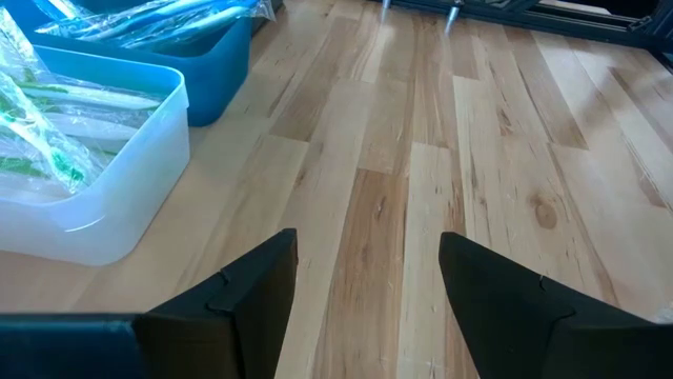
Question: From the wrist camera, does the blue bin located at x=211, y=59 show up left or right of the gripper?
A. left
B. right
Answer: A

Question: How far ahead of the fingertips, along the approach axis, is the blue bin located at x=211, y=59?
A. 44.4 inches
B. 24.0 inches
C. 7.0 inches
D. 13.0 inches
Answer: C

